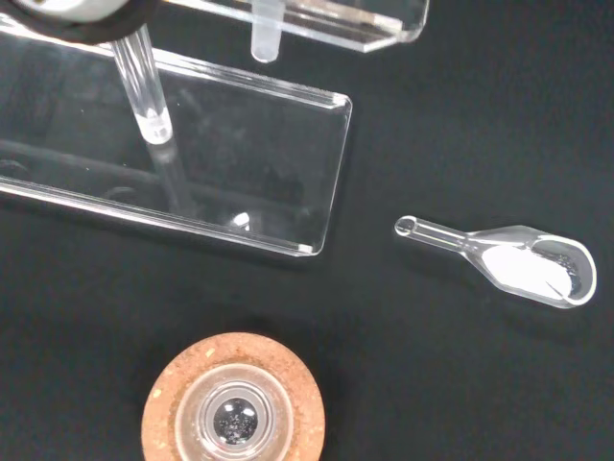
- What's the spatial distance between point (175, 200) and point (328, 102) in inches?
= 4.1
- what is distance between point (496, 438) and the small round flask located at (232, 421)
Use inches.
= 5.2
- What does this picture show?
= It shows some clear labware on a black surface, seen from above.
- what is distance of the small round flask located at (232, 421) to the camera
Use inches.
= 10.2
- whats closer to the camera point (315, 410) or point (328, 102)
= point (315, 410)
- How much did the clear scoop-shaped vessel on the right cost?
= Can't tell from the photo.
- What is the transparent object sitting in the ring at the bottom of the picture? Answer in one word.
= Flask
